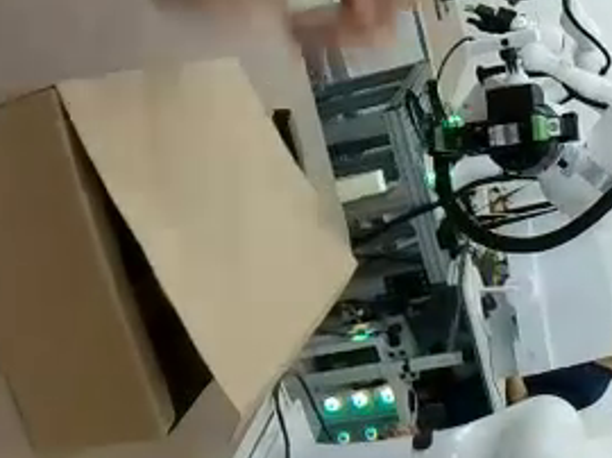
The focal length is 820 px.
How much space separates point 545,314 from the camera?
8.428 feet

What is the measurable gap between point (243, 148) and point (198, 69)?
65 millimetres

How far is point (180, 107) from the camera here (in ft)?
1.569

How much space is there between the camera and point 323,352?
2.821m

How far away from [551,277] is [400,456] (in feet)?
5.756

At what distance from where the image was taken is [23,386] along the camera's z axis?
0.411m

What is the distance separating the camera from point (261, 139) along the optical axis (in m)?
0.590

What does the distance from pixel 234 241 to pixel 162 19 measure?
0.267 meters

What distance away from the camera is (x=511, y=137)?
80.4 cm

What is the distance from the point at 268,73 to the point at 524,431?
0.515 metres

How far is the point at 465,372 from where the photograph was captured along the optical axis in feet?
9.074

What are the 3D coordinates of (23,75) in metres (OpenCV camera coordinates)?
(-0.172, -0.092, 0.474)

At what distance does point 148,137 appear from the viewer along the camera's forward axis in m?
0.435

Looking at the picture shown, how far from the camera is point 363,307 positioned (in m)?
2.832

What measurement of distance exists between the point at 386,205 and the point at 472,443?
1537mm

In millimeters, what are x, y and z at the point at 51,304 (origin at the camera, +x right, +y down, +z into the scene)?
(-126, 37, 392)

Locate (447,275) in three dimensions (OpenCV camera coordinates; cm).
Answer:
(43.4, 14.3, 249.9)
